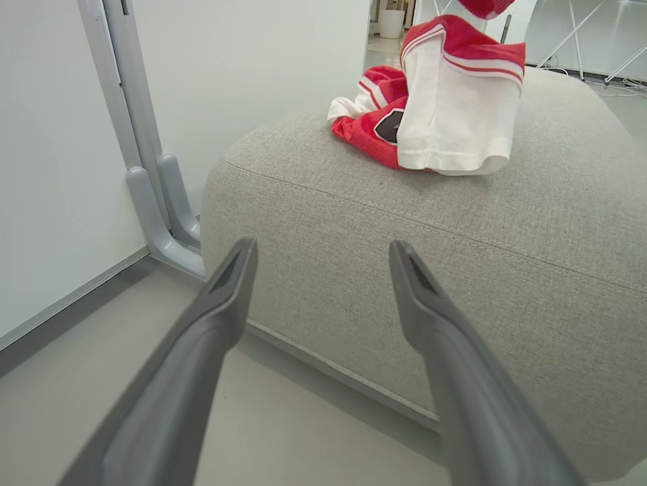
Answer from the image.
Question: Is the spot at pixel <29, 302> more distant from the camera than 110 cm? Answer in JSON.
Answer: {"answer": false}

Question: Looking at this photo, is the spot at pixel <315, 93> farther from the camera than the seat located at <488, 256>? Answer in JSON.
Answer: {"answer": true}

